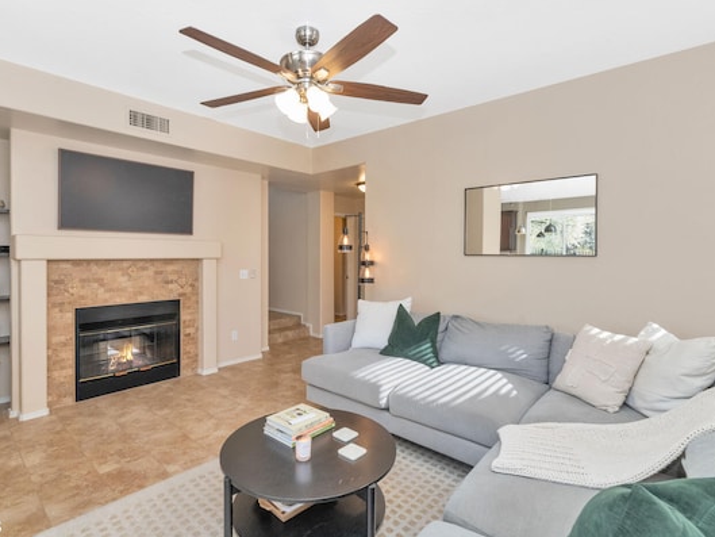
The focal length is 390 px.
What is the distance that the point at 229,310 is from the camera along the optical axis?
15.6 ft

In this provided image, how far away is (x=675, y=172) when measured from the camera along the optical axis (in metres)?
2.72

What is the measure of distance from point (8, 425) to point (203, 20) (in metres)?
3.40

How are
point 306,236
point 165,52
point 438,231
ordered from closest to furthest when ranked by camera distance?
point 165,52 < point 438,231 < point 306,236

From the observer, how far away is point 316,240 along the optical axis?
6164 mm

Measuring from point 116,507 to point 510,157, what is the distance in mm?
3659

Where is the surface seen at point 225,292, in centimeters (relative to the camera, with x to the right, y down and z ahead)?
(-162, 30, 471)

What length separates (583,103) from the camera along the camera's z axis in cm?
303

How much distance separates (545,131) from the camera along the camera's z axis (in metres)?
3.20

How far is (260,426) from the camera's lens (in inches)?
81.7

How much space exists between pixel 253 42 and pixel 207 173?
2263 millimetres

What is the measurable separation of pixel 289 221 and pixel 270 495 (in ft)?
17.8

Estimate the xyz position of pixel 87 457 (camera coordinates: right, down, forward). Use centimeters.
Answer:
(-182, 128, 256)

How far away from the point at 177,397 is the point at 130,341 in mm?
859

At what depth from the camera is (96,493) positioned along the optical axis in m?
2.20

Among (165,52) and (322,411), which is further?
(165,52)

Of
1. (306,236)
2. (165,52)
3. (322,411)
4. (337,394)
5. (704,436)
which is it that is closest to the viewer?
(704,436)

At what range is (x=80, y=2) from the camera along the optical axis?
2.03 meters

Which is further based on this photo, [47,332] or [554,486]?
[47,332]

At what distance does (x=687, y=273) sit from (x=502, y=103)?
1.85 meters

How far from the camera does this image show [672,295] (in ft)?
9.06

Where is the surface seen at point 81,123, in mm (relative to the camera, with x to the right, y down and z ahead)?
(-2212, -1160, 3018)

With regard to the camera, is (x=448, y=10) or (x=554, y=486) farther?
(x=448, y=10)
